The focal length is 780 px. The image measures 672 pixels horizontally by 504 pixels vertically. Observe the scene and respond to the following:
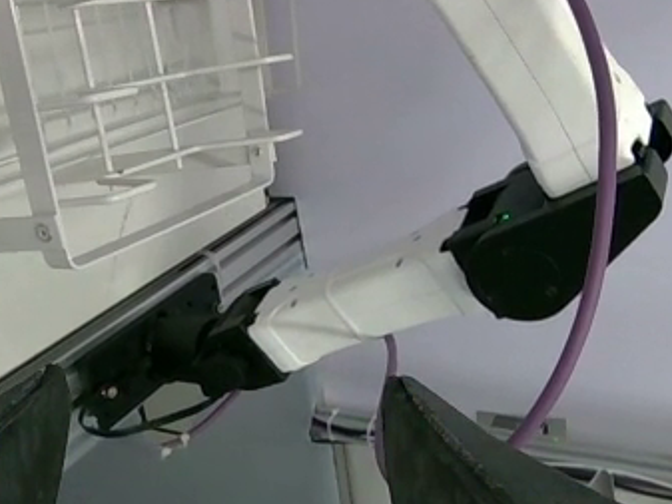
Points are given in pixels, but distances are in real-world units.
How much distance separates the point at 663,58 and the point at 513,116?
370 millimetres

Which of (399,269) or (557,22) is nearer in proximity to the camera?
(557,22)

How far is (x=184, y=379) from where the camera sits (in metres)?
0.670

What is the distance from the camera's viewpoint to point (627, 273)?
827 millimetres

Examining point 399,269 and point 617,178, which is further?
point 399,269

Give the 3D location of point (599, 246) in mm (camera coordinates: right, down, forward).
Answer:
(135, -2, 419)

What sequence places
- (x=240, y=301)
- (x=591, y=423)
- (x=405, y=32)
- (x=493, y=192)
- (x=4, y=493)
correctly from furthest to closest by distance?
(x=591, y=423) → (x=405, y=32) → (x=240, y=301) → (x=493, y=192) → (x=4, y=493)

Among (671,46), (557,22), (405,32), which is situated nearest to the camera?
(557,22)

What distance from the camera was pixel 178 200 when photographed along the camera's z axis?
752mm

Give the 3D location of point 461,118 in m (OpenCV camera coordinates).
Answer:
(0.127, -0.136, 0.828)

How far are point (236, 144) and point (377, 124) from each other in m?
0.482

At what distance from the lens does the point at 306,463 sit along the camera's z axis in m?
1.003

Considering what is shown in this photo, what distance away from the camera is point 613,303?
844 mm

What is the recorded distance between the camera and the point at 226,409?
0.828 m

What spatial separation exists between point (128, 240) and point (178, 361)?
0.346m

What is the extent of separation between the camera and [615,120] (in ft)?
1.342

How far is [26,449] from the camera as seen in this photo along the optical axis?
0.117 meters

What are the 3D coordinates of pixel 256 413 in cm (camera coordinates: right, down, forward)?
(-9.2, 18.6, 88.4)

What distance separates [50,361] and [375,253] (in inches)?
10.67

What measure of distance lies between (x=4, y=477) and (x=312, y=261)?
2.863ft

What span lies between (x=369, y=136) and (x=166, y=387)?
0.358 m

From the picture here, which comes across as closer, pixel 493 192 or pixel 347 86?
pixel 493 192

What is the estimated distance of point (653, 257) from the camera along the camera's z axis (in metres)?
0.809
